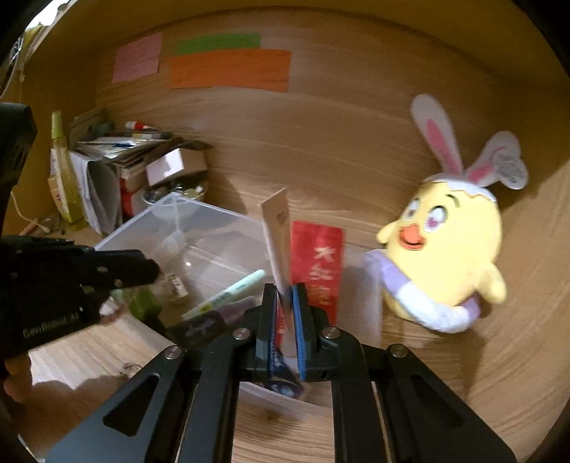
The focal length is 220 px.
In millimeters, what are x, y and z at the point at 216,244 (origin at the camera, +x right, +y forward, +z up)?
(-83, 272, -11)

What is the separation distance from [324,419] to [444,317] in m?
0.140

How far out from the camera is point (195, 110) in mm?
293

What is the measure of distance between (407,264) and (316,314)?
15.2 centimetres

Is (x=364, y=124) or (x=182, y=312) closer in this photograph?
(x=182, y=312)

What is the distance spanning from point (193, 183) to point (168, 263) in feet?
0.429

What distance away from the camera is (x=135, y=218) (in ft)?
0.659

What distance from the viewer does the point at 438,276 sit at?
16.7 centimetres

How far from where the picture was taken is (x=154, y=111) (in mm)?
303

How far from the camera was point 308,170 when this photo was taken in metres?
0.307

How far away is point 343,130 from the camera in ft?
0.863

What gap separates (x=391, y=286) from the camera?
7.39 inches

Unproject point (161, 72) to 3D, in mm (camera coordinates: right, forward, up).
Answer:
(-208, 259, 285)

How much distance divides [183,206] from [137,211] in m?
0.124

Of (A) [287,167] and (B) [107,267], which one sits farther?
(A) [287,167]

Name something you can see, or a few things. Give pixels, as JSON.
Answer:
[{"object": "flat packet", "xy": [276, 228]}]

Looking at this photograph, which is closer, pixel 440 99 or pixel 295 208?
pixel 440 99

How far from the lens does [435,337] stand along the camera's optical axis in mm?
212
